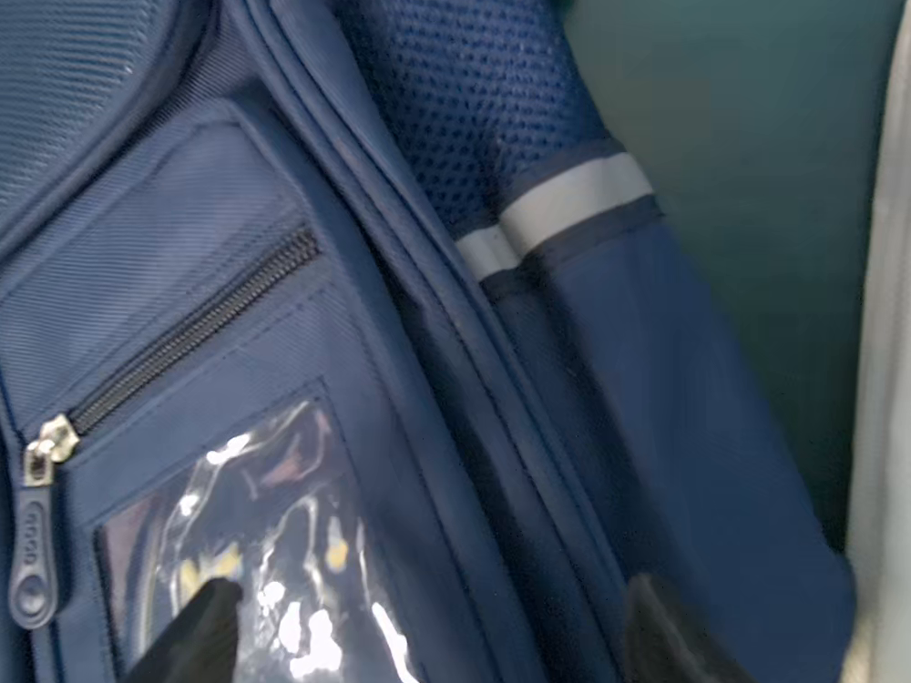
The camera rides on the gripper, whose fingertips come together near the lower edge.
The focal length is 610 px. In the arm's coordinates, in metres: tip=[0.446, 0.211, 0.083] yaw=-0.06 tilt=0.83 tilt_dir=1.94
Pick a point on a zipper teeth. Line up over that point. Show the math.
Zipper teeth: at (294, 253)
Going straight down, the gripper lands at: (478, 624)
Gap right in the picture ≈ -0.032 m
Gap up in the picture ≈ 0.063 m
Picture right, in the arm's axes = (cos(yaw), sin(yaw)) = (cos(-0.06), sin(-0.06)) = (0.998, -0.060)
Picture up, in the arm's axes = (-sin(yaw), cos(yaw)) = (0.060, 0.998)
Move = gap right × picture right + gap up × picture up = -0.032 × (0.998, -0.060) + 0.063 × (0.060, 0.998) = (-0.028, 0.065) m
Goal = tip + move = (0.446, 0.211) + (-0.028, 0.065) = (0.418, 0.276) m
Distance to move = √((-0.028)² + 0.065²) = 0.071 m
Lined up before the move (within 0.02 m)? 0.071 ≥ 0.02, so no
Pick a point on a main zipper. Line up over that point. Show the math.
Main zipper: at (33, 595)
Going straight down, the gripper lands at: (478, 624)
Gap right in the picture ≈ -0.106 m
Gap up in the picture ≈ -0.002 m
Picture right, in the arm's axes = (cos(yaw), sin(yaw)) = (cos(-0.06), sin(-0.06)) = (0.998, -0.060)
Picture up, in the arm's axes = (-sin(yaw), cos(yaw)) = (0.060, 0.998)
Move = gap right × picture right + gap up × picture up = -0.106 × (0.998, -0.060) + (-0.002) × (0.060, 0.998) = (-0.106, 0.004) m
Goal = tip + move = (0.446, 0.211) + (-0.106, 0.004) = (0.340, 0.215) m
Distance to move = √((-0.106)² + 0.004²) = 0.106 m
Lined up before the move (within 0.02 m)? 0.106 ≥ 0.02, so no
